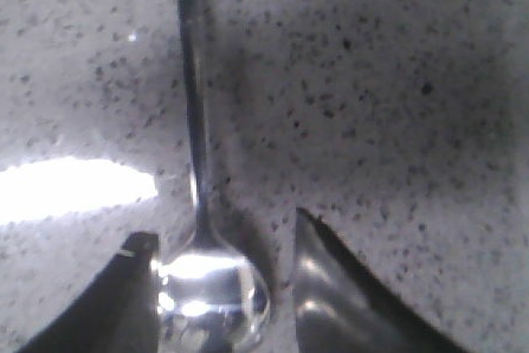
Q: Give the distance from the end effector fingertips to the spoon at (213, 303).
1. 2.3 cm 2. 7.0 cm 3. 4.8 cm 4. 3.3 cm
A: 2
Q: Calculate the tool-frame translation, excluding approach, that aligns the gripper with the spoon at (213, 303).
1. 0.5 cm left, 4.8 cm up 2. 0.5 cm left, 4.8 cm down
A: 2
